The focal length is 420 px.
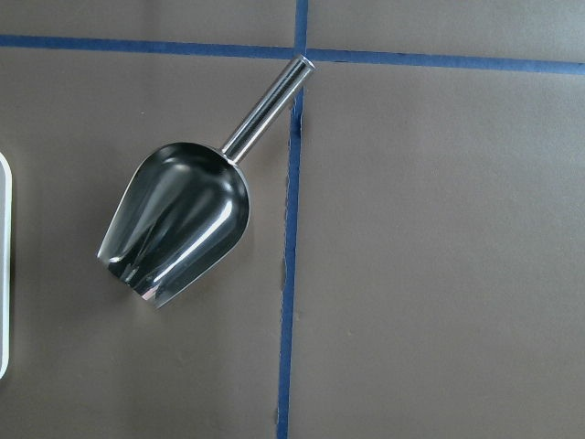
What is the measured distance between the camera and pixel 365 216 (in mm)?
374

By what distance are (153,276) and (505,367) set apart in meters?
0.322

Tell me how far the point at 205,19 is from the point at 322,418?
367mm

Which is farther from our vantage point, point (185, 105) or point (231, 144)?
point (185, 105)

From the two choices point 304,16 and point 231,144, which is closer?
point 231,144

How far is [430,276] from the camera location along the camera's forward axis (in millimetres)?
378

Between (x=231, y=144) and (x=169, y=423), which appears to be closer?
(x=231, y=144)

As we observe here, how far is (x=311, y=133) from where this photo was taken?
1.213 feet

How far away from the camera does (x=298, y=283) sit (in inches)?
14.81

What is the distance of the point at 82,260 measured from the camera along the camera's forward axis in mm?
372

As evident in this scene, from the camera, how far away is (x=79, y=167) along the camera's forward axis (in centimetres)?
36.8

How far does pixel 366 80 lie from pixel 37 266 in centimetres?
33.2

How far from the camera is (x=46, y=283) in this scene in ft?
1.223

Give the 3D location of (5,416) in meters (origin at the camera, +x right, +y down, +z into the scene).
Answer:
(-0.260, 0.179, 0.378)

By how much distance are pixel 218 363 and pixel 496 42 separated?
37.4 cm

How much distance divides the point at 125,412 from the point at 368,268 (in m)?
0.254

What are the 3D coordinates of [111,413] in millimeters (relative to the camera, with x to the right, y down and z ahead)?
(-164, 176, 379)

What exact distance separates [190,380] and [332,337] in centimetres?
13.3

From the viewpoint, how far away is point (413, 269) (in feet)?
1.237

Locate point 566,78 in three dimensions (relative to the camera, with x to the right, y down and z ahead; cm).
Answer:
(24.0, -12.3, 37.1)

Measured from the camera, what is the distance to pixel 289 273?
376mm
